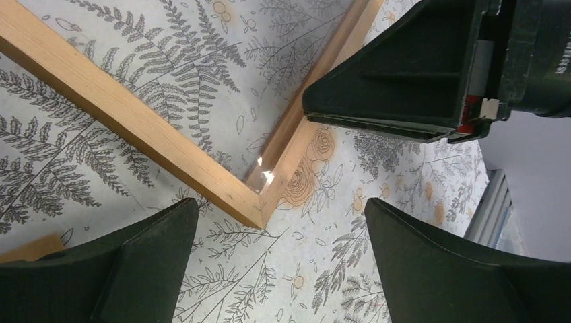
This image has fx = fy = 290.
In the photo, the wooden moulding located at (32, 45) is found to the left of the gripper.
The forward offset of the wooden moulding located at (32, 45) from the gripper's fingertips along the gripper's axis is 2.4 centimeters.
